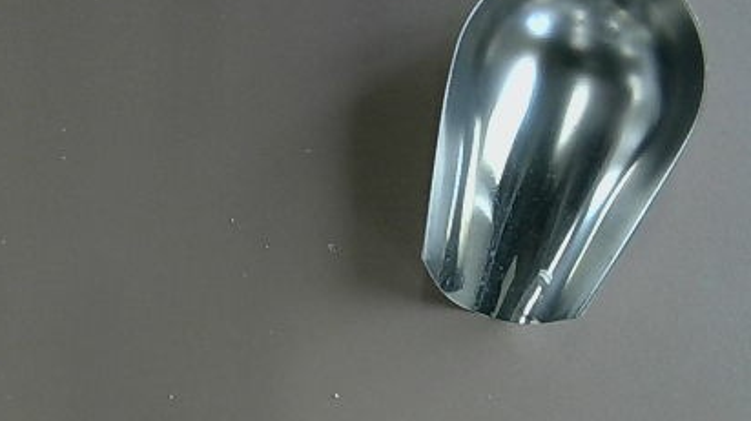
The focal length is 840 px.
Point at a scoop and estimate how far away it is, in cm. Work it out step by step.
Location: (575, 84)
Endpoints: (456, 49), (698, 103)
Size in pixels = sqrt((698 - 456)^2 + (103 - 49)^2) = 248 px
Physical size: about 9.8 cm
Distance = focal length * physical size / size in pixels = 840 * 9.8 / 248 = 33.2 cm
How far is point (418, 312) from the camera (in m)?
0.364
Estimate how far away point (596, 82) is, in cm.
34.9
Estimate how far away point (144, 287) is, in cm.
36.4
